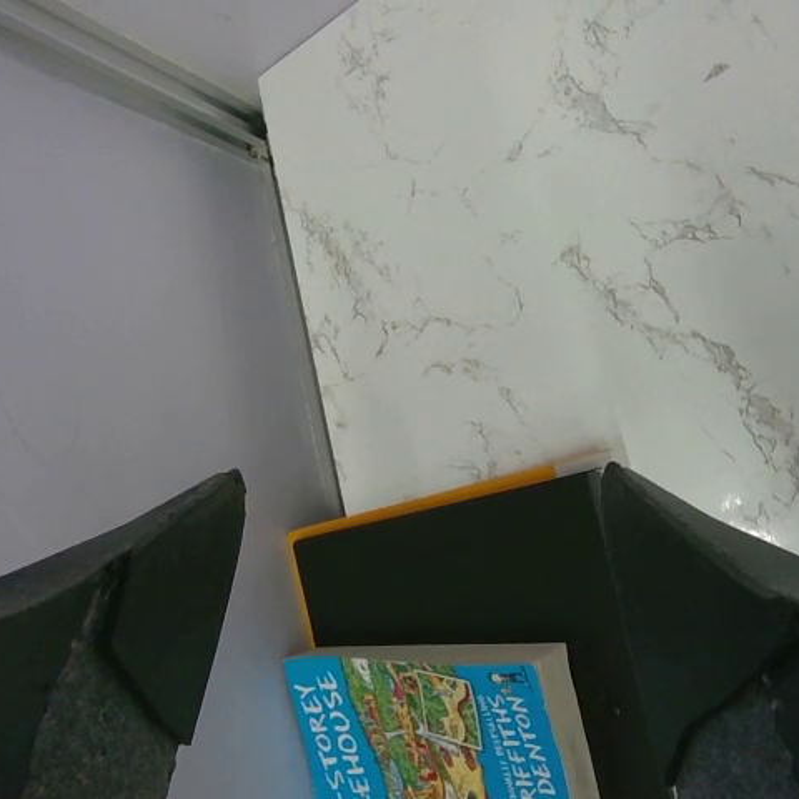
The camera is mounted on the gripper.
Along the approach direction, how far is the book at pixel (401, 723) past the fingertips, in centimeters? approx. 1.4 centimeters
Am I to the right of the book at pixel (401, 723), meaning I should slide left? yes
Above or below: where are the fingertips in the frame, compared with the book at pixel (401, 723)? above
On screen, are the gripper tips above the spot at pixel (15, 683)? yes
